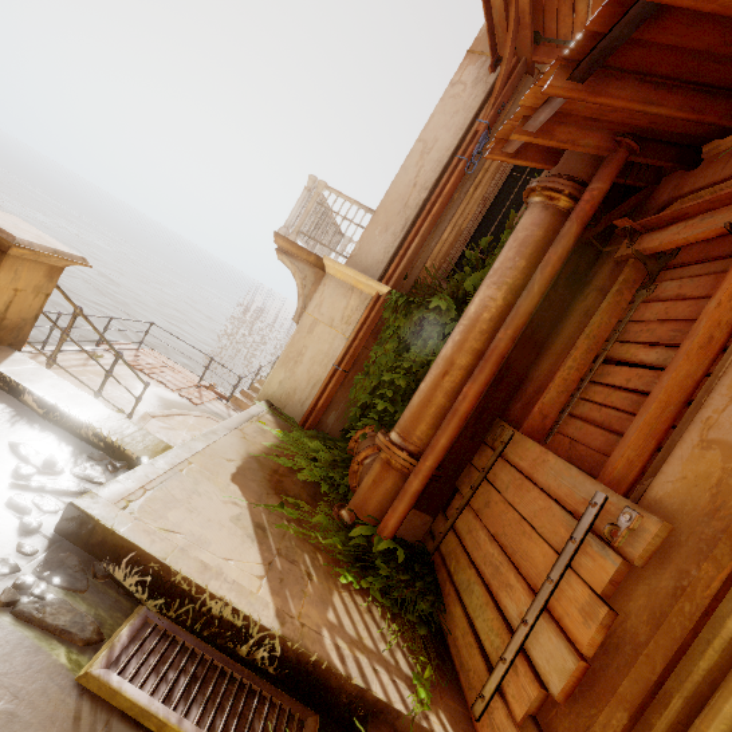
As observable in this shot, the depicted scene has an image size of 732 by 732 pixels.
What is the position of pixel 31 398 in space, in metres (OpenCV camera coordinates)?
(-2.59, 0.26, 3.16)

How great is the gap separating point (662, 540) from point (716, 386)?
2.91ft

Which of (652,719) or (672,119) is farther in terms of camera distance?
(672,119)

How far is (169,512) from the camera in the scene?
2.78 meters

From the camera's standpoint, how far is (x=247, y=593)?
2503mm

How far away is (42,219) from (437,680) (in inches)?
3903

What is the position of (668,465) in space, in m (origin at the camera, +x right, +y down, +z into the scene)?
(1.62, 0.54, 2.43)

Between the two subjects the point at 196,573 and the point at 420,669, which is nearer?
the point at 196,573

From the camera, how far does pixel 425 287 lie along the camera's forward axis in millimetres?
6494

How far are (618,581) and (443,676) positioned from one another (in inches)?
53.3

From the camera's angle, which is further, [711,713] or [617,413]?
[617,413]

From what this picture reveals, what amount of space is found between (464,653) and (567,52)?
3976 mm

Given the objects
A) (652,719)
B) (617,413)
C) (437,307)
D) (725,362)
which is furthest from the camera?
(437,307)

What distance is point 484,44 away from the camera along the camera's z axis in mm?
6650

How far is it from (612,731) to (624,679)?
22 centimetres

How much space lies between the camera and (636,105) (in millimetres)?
2984

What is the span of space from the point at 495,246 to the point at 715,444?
16.1 feet

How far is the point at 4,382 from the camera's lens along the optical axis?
3302 millimetres

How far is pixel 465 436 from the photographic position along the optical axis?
4.46 meters

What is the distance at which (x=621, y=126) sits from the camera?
3572mm

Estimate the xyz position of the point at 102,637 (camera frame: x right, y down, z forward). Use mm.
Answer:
(-1238, 1272, 1952)

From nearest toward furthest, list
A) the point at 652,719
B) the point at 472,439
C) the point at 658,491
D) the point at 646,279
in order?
the point at 652,719
the point at 658,491
the point at 646,279
the point at 472,439

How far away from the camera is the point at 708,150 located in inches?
144
